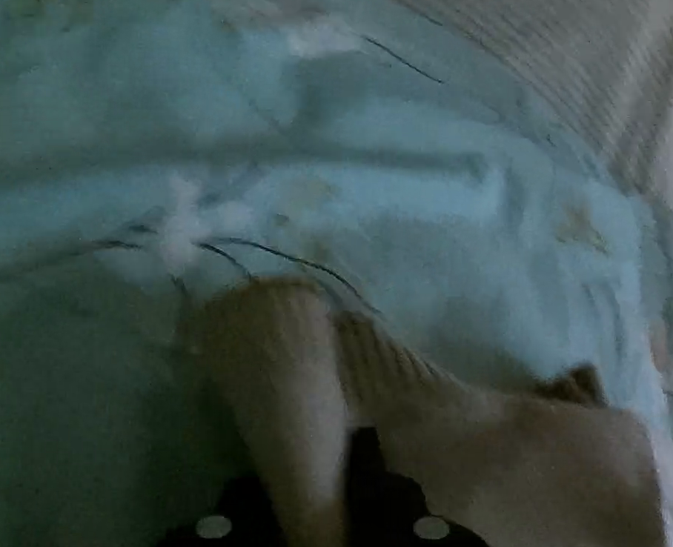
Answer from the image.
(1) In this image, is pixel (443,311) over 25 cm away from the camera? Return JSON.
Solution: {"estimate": false}
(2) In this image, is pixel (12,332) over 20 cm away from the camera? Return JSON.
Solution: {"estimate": false}
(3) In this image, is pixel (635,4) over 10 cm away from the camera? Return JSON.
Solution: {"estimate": true}
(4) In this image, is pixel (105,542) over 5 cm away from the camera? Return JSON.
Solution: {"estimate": true}
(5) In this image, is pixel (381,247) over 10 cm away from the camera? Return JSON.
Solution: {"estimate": true}
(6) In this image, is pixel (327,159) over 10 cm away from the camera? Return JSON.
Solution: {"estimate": true}
